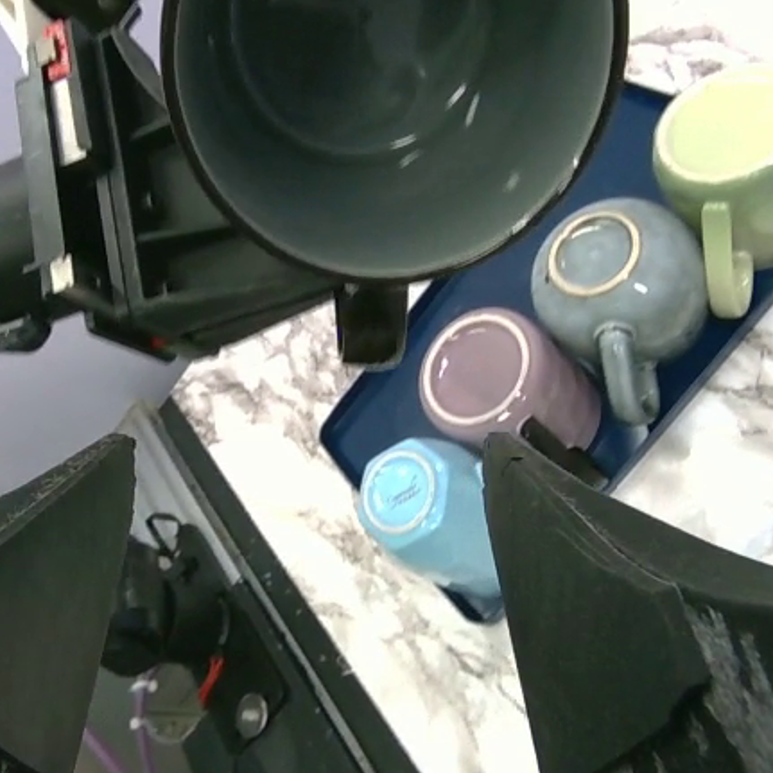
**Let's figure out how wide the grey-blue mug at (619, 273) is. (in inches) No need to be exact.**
3 in

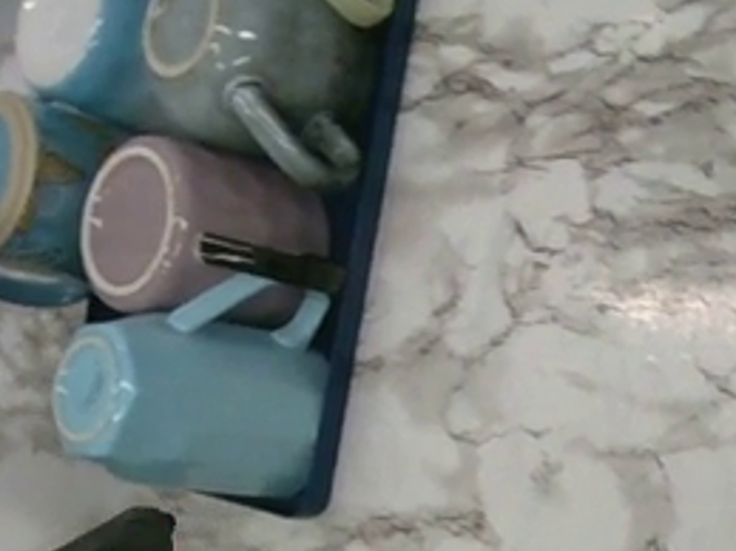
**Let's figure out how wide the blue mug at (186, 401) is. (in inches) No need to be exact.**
5 in

